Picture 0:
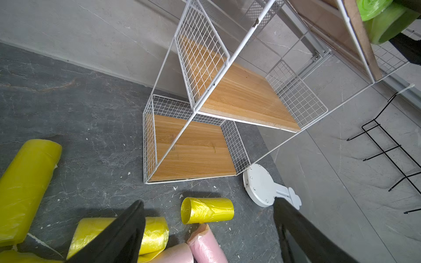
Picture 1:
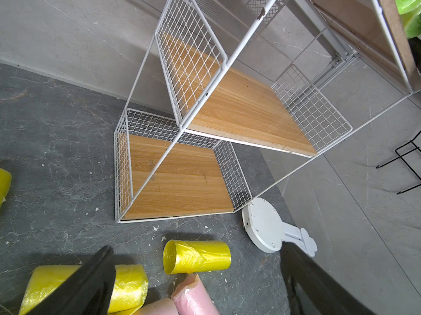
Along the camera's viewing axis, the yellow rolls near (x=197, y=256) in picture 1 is 13 inches out.
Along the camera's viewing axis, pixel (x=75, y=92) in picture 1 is 17 inches out.
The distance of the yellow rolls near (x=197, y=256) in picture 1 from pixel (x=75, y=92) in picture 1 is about 17 inches.
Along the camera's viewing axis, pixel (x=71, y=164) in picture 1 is 13 inches out.
